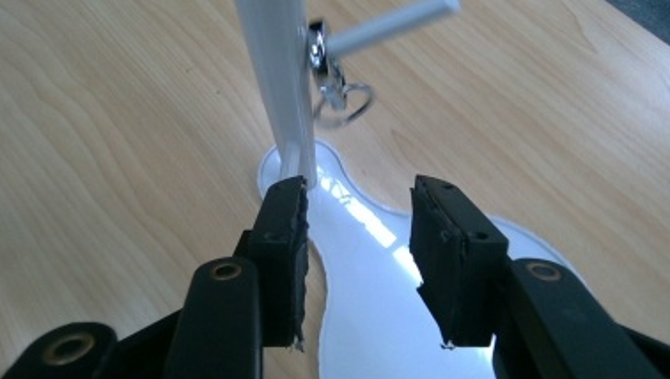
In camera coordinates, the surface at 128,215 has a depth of 258 mm.
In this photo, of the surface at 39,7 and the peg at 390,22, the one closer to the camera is the peg at 390,22.
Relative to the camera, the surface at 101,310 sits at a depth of 240 mm.
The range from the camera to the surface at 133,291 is 244 mm.
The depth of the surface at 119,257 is 250 mm.
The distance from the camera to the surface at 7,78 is 292 mm.
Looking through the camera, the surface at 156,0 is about 315 mm away.
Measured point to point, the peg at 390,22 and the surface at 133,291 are 226 mm apart.
